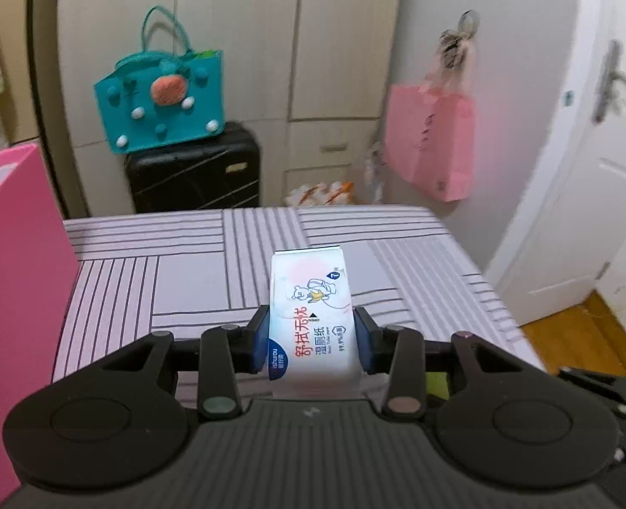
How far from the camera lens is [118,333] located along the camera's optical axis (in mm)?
176

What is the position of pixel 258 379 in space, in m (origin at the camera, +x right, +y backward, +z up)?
(-0.031, -0.171, -0.073)

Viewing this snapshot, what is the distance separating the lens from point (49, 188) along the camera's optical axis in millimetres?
157

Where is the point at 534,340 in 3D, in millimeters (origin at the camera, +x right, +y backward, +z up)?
(873, -988, -349)

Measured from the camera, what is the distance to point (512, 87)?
20.48 inches

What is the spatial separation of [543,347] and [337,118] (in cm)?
117.6

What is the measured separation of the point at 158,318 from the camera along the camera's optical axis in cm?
19.1

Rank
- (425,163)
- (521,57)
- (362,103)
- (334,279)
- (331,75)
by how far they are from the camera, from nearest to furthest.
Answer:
1. (334,279)
2. (521,57)
3. (425,163)
4. (331,75)
5. (362,103)

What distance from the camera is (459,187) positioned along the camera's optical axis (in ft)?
2.312

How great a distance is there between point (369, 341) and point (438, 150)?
71.8cm

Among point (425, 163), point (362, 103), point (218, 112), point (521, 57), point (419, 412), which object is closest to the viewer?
point (419, 412)

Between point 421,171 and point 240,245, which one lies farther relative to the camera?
point 421,171

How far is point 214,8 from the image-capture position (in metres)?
0.624

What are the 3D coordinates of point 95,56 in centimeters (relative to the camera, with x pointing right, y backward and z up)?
(-58.5, -56.5, 52.3)

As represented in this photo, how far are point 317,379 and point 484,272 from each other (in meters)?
0.733

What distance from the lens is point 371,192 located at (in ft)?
3.522

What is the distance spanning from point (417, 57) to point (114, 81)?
33.65 inches

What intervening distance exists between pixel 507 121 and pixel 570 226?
0.393 metres

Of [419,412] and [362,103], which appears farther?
[362,103]

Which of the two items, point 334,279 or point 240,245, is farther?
point 240,245

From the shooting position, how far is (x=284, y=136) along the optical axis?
98.0 centimetres

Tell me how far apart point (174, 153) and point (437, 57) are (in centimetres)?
71.8

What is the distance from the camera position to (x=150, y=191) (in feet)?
2.247
